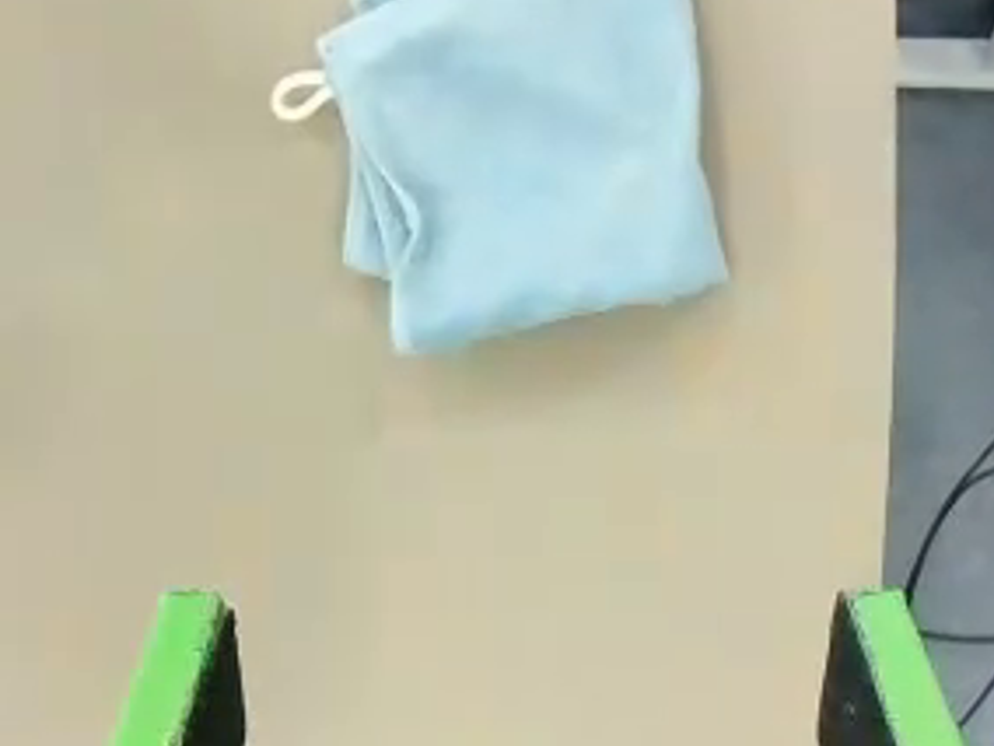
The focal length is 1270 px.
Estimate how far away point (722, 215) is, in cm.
57.4
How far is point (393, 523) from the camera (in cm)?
58.1
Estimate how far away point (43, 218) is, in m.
0.64
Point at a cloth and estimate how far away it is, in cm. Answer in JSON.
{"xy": [512, 75], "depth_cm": 57.7}
